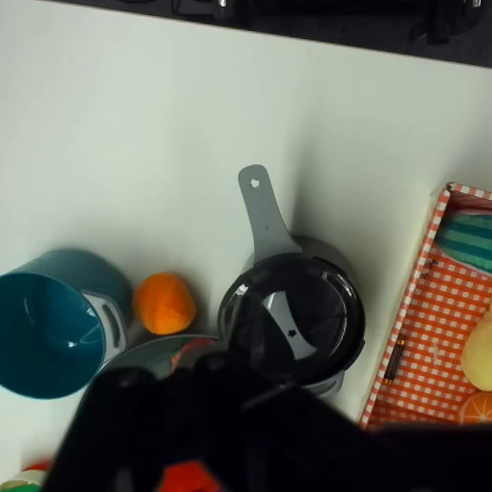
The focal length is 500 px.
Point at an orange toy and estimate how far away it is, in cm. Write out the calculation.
Position in the image: (164, 306)
Edges: (145, 280), (182, 329)
Span in pixels = √((182 - 145)² + (329 - 280)²) = 61 px
Physical span ≈ 5.6 cm
Distance = focal length · physical span / span in pixels = 500 · 5.6 / 61 = 45.9 cm
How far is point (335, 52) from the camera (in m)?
0.417
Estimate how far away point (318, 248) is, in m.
0.425
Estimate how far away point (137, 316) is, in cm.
45.6
